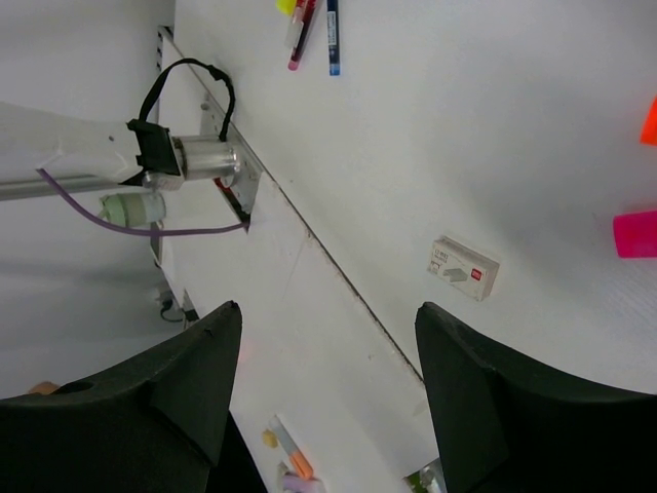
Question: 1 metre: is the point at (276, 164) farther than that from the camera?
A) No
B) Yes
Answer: A

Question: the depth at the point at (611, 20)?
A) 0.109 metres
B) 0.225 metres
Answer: B

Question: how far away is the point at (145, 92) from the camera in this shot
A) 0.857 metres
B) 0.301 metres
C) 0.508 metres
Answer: A

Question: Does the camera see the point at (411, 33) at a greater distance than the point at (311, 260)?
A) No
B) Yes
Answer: A

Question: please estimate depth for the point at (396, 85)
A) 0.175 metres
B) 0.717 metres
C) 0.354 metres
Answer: C

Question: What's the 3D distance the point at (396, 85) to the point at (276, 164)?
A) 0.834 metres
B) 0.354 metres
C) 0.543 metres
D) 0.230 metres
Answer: D

